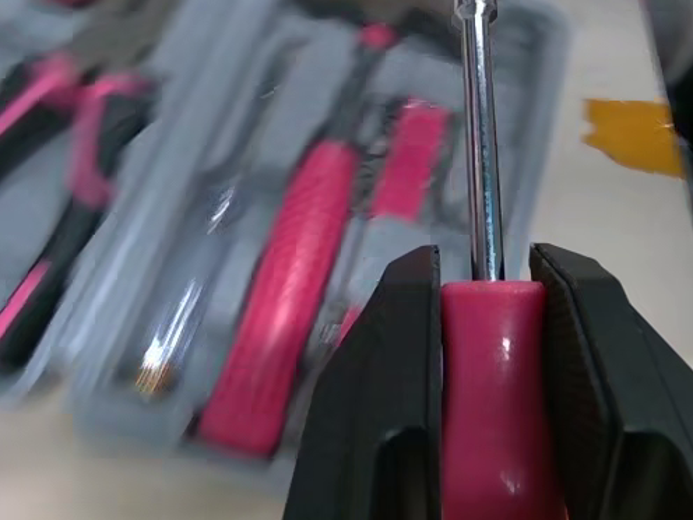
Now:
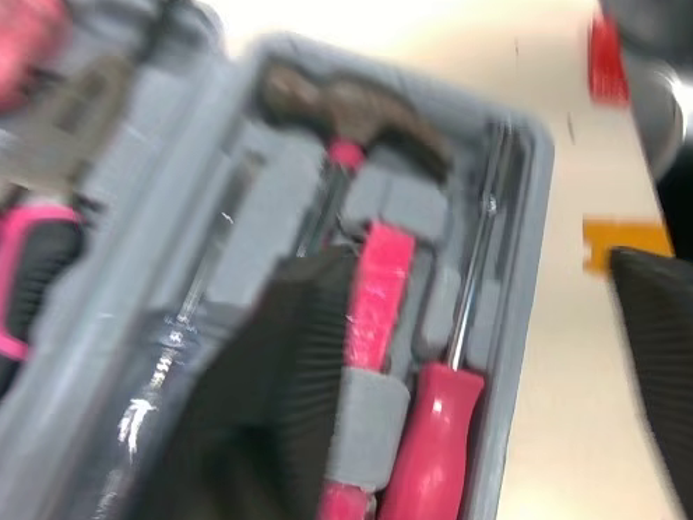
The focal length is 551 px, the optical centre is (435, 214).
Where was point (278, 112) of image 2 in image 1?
[314, 0]
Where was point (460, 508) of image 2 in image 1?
hidden
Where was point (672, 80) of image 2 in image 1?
out of view
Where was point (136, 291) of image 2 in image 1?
[198, 150]
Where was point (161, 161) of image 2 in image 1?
[212, 43]
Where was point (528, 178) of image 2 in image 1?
[544, 60]
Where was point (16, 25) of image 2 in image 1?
out of view
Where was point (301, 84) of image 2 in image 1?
out of view
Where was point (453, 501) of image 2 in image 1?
hidden
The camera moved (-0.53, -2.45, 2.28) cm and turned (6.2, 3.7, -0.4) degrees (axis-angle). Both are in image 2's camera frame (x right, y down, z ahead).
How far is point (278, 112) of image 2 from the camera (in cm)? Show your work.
Same point in image 1: (314, 0)
Lens distortion: small
With the camera's turn undone = (314, 0) rotated by (-6.2, -3.7, 0.4) degrees = (282, 62)
Shift in y = 62 - 112 = -50 px
Pixels from centre = 62 - 214 = -152 px
Depth = (focal length * move down - pixels from centre * move ahead) / shift = (551 * (-2.45) - (-152) * 2.28) / (-50) = (-1349.95 - (-346.56)) / (-50) = -1003.39 / (-50) = 20.1 cm
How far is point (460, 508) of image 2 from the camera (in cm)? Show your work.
Same point in image 1: hidden, so can't triangulate
Depth ~ 15.2 cm
